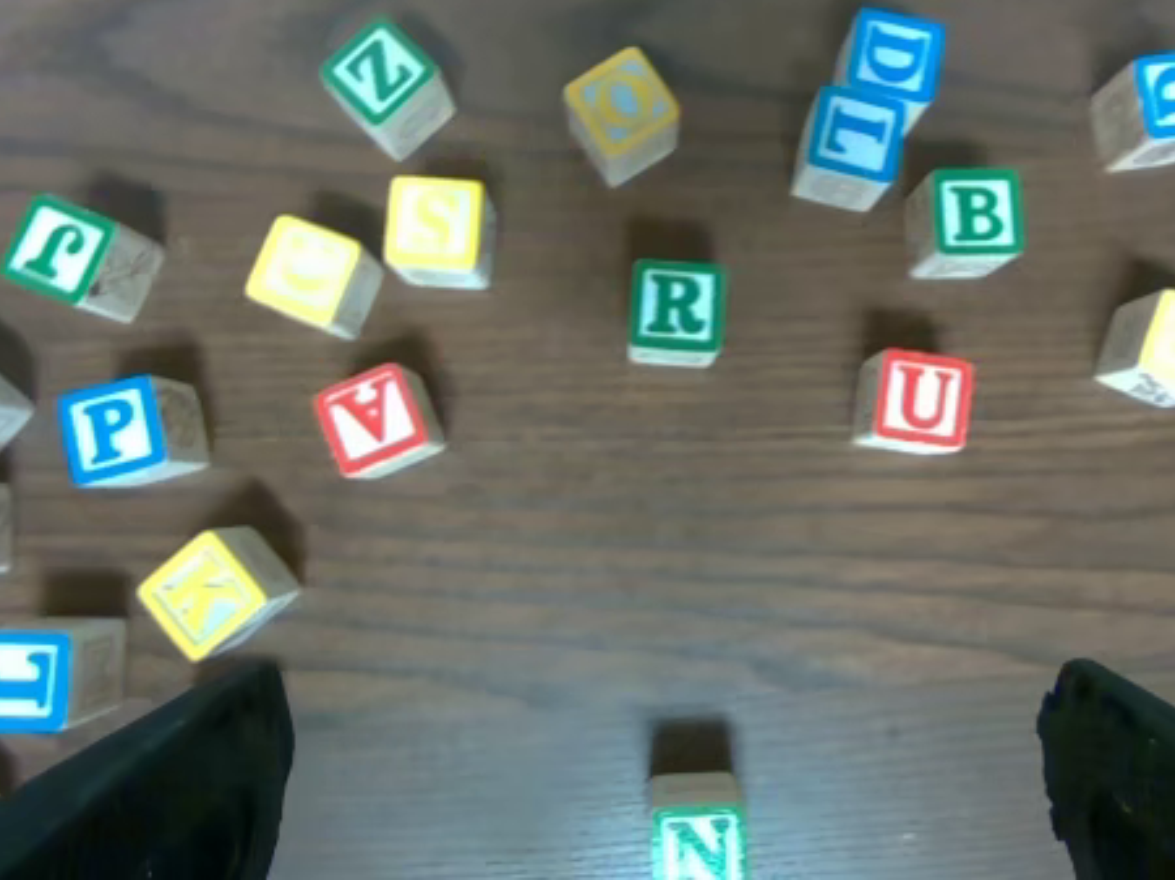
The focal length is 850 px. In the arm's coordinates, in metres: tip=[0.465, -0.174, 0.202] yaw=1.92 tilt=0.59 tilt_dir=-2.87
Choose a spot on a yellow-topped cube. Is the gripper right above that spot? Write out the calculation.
Yellow-topped cube: pixel (314, 280)
Where the gripper would land: (624, 583)
Offset right in the image ≈ -0.103 m
Offset up in the image ≈ 0.098 m
Image right, in the arm's axes = (cos(yaw), sin(yaw)) = (cos(1.92), sin(1.92)) = (-0.342, 0.940)
Image up, in the arm's axes = (-sin(yaw), cos(yaw)) = (-0.940, -0.342)
Move = offset right × image right + offset up × image up = -0.103 × (-0.342, 0.940) + 0.098 × (-0.940, -0.342) = (-0.057, -0.130) m
Goal = tip + move = (0.465, -0.174) + (-0.057, -0.130) = (0.408, -0.304) m
Length of the move = √((-0.057)² + (-0.130)²) = 0.142 m
Lined up (within 0.02 m)? 0.142 ≥ 0.02, so no
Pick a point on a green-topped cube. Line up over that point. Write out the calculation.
Green-topped cube: pixel (970, 199)
Where the gripper would land: (624, 583)
Offset right in the image ≈ 0.113 m
Offset up in the image ≈ 0.130 m
Image right, in the arm's axes = (cos(yaw), sin(yaw)) = (cos(1.92), sin(1.92)) = (-0.342, 0.940)
Image up, in the arm's axes = (-sin(yaw), cos(yaw)) = (-0.940, -0.342)
Move = offset right × image right + offset up × image up = 0.113 × (-0.342, 0.940) + 0.130 × (-0.940, -0.342) = (-0.161, 0.062) m
Goal = tip + move = (0.465, -0.174) + (-0.161, 0.062) = (0.304, -0.112) m
Length of the move = √((-0.161)² + 0.062²) = 0.173 m
Lined up already (within 0.02 m)? 0.173 ≥ 0.02, so no
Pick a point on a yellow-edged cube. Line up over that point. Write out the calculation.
Yellow-edged cube: pixel (620, 105)
Where the gripper would land: (624, 583)
Offset right in the image ≈ -0.005 m
Offset up in the image ≈ 0.159 m
Image right, in the arm's axes = (cos(yaw), sin(yaw)) = (cos(1.92), sin(1.92)) = (-0.342, 0.940)
Image up, in the arm's axes = (-sin(yaw), cos(yaw)) = (-0.940, -0.342)
Move = offset right × image right + offset up × image up = -0.005 × (-0.342, 0.940) + 0.159 × (-0.940, -0.342) = (-0.148, -0.059) m
Goal = tip + move = (0.465, -0.174) + (-0.148, -0.059) = (0.317, -0.233) m
Length of the move = √((-0.148)² + (-0.059)²) = 0.159 m
Lined up already (within 0.02 m)? 0.159 ≥ 0.02, so no
